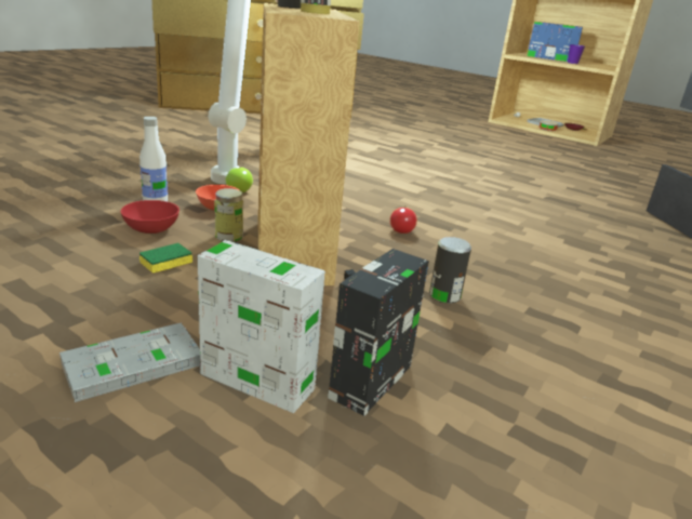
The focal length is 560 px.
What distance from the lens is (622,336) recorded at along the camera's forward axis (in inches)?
42.78

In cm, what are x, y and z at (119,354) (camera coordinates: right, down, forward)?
(-34.7, 14.5, 86.2)

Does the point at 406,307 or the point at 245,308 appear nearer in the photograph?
the point at 245,308

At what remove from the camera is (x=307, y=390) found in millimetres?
838

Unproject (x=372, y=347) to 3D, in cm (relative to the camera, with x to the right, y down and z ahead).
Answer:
(3.6, 12.0, 76.7)

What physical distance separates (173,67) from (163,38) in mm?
117

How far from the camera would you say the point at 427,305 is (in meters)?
1.125

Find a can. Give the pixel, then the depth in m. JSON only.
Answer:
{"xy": [450, 269], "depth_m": 1.101}

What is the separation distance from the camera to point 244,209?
149.0cm

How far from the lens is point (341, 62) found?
0.965 metres

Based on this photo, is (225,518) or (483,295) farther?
(483,295)

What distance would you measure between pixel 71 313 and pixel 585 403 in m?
0.877

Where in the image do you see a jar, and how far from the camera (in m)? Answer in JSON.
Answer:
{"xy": [229, 215], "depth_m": 1.263}

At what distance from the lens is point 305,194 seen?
1064 mm

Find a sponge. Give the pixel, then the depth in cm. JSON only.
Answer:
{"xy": [165, 257], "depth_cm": 115.2}

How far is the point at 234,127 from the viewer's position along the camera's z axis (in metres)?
1.577

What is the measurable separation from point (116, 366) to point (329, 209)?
1.548 feet

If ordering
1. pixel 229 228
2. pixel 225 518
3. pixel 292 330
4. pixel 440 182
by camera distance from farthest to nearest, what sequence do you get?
pixel 440 182 → pixel 229 228 → pixel 292 330 → pixel 225 518

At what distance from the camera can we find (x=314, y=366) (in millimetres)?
835

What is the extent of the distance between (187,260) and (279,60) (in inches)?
18.36

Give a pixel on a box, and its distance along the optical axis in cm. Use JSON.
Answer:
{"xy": [260, 322], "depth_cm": 77.5}
